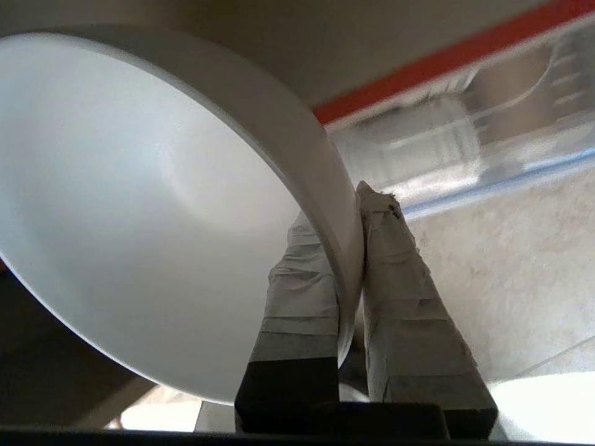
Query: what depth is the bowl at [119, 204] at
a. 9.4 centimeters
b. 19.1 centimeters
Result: b
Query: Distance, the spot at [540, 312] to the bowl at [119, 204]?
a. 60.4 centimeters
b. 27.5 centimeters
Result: a
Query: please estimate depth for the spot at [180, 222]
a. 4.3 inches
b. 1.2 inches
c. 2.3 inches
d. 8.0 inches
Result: d
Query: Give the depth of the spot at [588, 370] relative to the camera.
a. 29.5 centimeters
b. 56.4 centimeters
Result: b
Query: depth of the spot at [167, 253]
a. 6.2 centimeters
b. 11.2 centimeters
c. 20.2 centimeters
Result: c
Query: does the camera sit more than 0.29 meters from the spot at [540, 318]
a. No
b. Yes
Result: b
